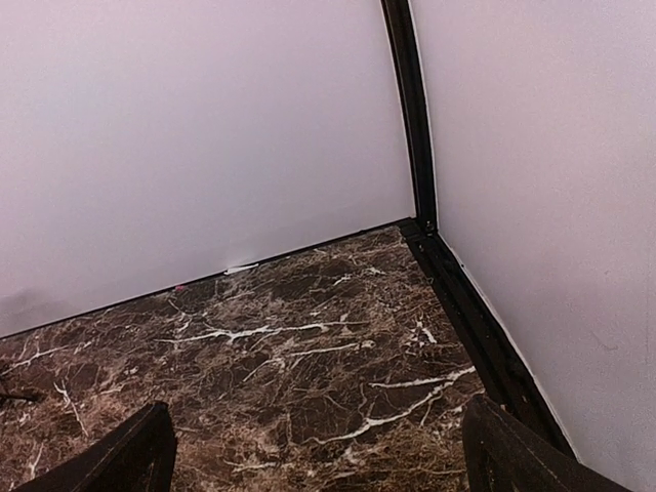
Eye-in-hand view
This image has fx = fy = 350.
what depth is the point at (484, 358) at
(A) 6.7 inches (B) 61.7 inches (C) 29.5 inches (D) 14.1 inches
(D) 14.1 inches
By how much does the camera's distance to the point at (179, 181) exceed its distance to the point at (308, 436)?
(A) 1.1 inches (B) 4.0 inches (C) 7.5 inches (D) 2.1 inches
(C) 7.5 inches
What's the length of the vector from the point at (484, 358) to the point at (179, 181)?
(A) 19.5 inches (B) 31.7 inches (C) 84.0 inches (D) 51.6 inches
(A) 19.5 inches
How far away does the point at (525, 62) sit from the point where this was shot?
(A) 18.9 inches (B) 4.3 inches (C) 9.0 inches (D) 2.1 inches
(C) 9.0 inches
At what distance from the camera does the point at (408, 144) appear?
(A) 20.9 inches (B) 11.4 inches
(A) 20.9 inches
For this image, is the point at (330, 228) less than 50 inches away from the camera?
(A) No (B) Yes
(B) Yes
